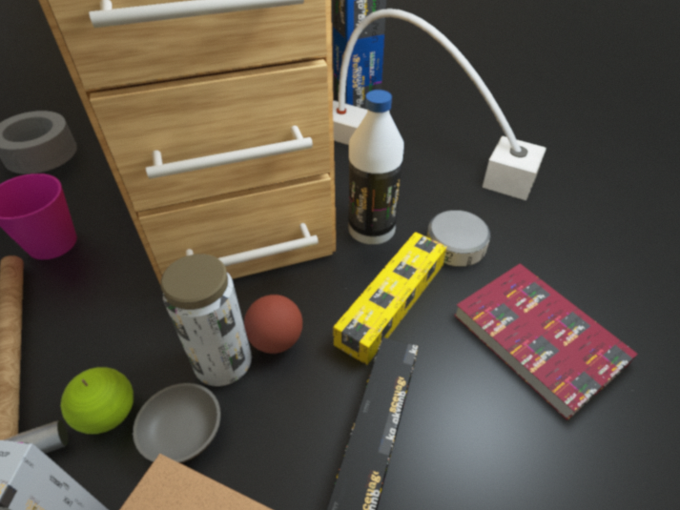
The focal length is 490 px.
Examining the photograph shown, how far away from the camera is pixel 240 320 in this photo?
514 mm

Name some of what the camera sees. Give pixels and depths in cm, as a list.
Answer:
- box [370,42]: 85.2 cm
- hammer [10,368]: 54.6 cm

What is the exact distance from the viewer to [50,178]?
675 mm

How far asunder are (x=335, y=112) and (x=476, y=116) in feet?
0.918

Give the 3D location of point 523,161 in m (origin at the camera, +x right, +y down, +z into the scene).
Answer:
(0.280, -0.143, 0.743)

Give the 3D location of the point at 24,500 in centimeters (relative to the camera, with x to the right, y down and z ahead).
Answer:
(-21.5, 16.8, 33.9)

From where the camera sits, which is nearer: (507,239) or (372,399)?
(372,399)

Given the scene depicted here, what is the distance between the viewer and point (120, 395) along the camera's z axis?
496 millimetres

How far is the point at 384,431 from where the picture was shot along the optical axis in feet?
1.561

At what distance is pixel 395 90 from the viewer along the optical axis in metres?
1.012

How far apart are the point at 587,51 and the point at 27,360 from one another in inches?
49.00

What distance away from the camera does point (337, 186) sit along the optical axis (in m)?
0.796

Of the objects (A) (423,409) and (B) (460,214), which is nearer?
(A) (423,409)

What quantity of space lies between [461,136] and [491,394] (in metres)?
0.515

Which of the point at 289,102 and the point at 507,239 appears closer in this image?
the point at 289,102

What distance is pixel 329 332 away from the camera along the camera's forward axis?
1.969ft

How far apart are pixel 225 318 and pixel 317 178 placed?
0.205m

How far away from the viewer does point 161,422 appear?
20.42 inches
